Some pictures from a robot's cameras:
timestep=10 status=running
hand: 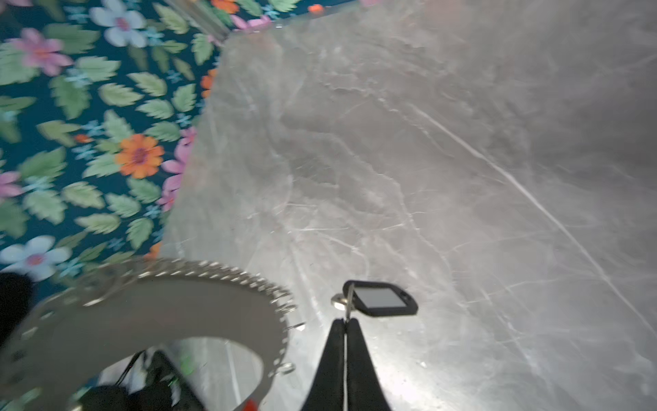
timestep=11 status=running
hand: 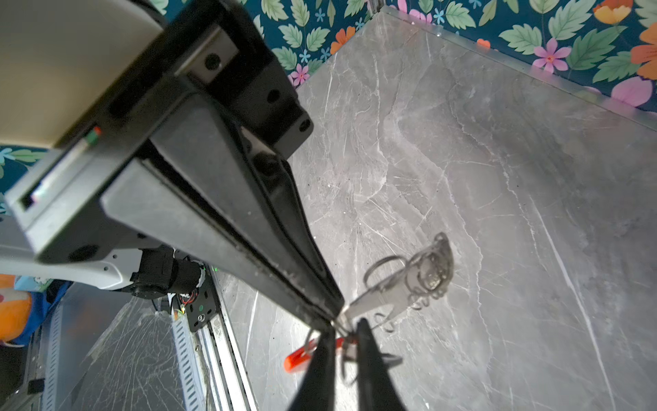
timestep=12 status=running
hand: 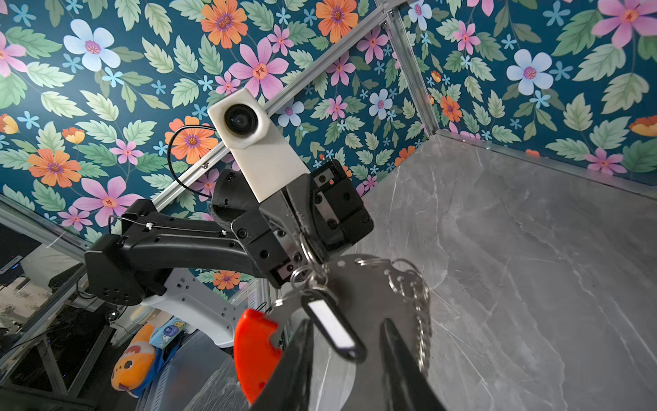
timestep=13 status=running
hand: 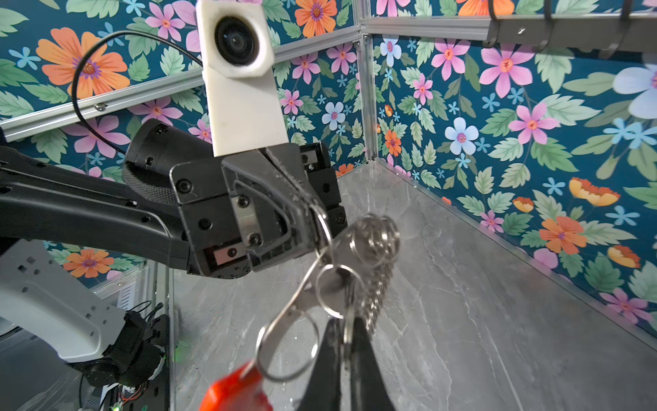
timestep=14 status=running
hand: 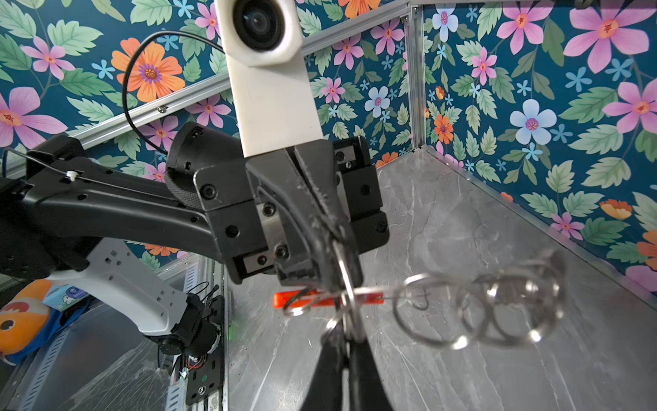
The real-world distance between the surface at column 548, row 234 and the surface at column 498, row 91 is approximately 306 millimeters.
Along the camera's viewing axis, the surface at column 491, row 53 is 478 millimeters out.
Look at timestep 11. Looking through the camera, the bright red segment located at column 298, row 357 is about 150 millimeters away.
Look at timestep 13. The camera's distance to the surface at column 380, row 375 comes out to 65 millimeters.
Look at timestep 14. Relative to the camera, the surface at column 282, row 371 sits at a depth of 442 millimeters.
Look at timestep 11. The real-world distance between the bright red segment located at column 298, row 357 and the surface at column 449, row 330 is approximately 256 millimeters.
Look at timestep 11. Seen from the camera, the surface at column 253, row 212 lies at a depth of 74 millimeters.
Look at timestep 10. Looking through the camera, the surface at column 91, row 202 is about 534 millimeters away.
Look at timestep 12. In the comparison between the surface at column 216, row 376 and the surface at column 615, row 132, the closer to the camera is the surface at column 615, row 132.
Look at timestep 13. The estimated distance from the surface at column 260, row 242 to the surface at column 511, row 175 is 545 millimeters.
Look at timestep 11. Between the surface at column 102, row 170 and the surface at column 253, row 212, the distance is 45 millimeters.
